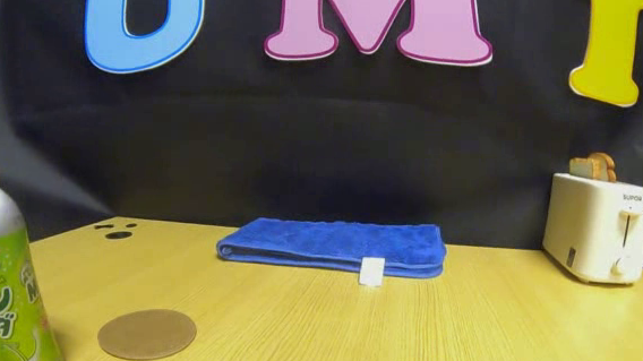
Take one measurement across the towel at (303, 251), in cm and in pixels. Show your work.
Actual size ≈ 38.3 cm
Edge pixels: (216, 248), (445, 256)
Apparent size = √((445 − 216)² + (256 − 248)²) = 229 px
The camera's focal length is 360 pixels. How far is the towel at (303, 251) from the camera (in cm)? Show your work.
Depth = focal length × actual size ÷ apparent size = 360 × 38.3 ÷ 229 = 60.2 cm
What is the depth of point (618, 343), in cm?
27.7
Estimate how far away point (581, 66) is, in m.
0.46
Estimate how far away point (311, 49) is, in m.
0.56
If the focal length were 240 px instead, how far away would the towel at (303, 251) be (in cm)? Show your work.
Depth = focal length × actual size ÷ apparent size = 240 × 38.3 ÷ 229 = 40.1 cm
